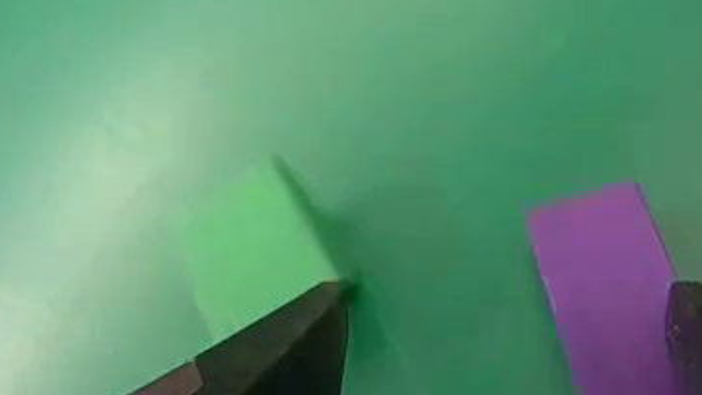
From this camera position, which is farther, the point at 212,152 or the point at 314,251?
the point at 212,152

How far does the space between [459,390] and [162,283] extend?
0.268 ft

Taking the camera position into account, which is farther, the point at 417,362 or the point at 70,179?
the point at 70,179

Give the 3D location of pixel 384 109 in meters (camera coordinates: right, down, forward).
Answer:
(0.009, -0.023, 0.165)

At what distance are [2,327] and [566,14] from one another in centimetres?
16.9

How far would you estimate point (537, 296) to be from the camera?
12.8cm

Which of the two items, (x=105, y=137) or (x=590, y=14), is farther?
(x=105, y=137)

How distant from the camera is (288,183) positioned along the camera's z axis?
0.457 ft

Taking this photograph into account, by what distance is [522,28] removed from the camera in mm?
160

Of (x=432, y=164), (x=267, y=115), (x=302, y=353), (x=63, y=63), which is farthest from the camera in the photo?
(x=63, y=63)

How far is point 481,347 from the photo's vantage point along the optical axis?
128 millimetres

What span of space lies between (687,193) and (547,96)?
4.1 cm

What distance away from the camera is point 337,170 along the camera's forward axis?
0.16 metres

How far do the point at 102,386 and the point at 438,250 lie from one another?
0.09m

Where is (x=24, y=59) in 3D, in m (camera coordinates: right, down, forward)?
(-0.109, -0.047, 0.233)

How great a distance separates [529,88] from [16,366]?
0.15 m

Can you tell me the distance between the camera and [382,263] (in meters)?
0.15

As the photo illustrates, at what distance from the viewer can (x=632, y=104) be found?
0.454 feet

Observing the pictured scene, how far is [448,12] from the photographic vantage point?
17.2cm

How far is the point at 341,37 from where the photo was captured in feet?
0.60

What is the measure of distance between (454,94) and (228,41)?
0.08m

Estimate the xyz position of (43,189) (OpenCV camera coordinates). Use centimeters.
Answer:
(-8.8, -0.2, 19.9)

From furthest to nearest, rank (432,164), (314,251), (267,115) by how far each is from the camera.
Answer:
(267,115), (432,164), (314,251)
